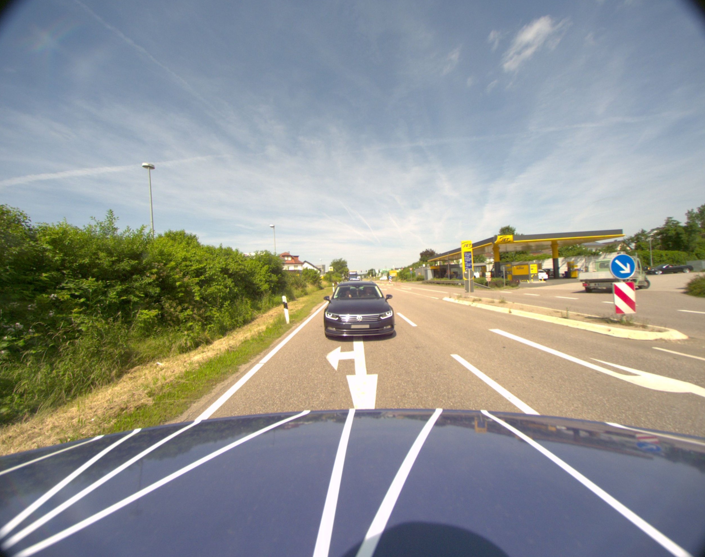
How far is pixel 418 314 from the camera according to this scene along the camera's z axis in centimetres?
1134

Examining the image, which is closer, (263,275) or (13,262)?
(13,262)

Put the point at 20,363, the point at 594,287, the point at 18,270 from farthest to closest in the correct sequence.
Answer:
the point at 594,287
the point at 18,270
the point at 20,363

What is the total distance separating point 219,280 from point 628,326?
564 inches

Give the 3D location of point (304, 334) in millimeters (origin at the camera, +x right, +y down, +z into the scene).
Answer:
(-1477, 1732, 7926)

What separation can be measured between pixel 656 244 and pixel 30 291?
79.0 m

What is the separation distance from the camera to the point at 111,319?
6.74m

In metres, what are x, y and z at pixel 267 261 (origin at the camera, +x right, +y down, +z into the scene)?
(-6.13, -1.23, 18.74)

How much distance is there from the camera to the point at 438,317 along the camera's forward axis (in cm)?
1011

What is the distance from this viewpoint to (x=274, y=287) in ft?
61.0

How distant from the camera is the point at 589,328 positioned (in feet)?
21.6

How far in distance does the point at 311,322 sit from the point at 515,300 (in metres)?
12.5

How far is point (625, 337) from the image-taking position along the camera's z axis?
5.63 meters

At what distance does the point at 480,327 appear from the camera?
7.97m

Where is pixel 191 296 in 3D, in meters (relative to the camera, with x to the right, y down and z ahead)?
(-5.55, 0.64, 8.90)

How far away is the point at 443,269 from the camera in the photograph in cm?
6507

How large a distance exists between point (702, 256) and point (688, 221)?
879 centimetres

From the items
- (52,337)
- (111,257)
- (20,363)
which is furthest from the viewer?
(111,257)

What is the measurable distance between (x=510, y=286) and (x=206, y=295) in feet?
89.2

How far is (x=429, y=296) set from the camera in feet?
68.2

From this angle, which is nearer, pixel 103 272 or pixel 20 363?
pixel 20 363

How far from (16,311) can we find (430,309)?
1297cm
